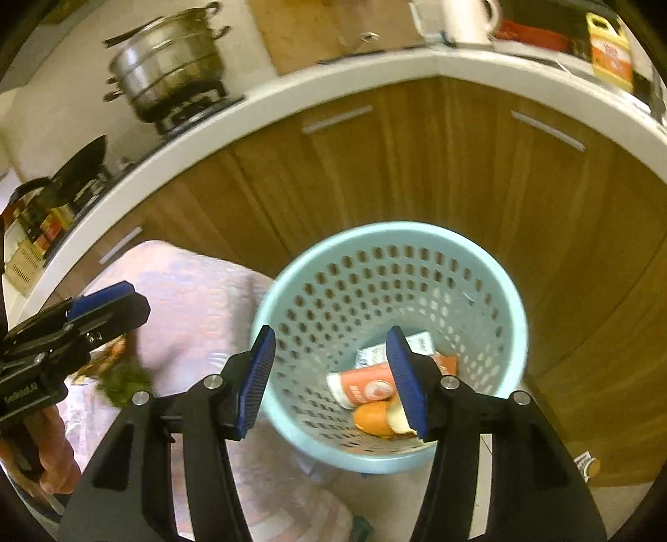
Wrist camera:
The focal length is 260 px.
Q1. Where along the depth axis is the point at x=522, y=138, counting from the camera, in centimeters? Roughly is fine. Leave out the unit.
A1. 30

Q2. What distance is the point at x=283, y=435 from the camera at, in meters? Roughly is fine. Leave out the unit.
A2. 0.18

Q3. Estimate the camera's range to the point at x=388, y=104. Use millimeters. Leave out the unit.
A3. 418

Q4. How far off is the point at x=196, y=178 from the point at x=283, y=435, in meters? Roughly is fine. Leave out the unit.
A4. 0.42

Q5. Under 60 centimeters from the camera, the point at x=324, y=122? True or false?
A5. True.

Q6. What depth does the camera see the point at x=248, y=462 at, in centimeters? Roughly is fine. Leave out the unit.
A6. 14

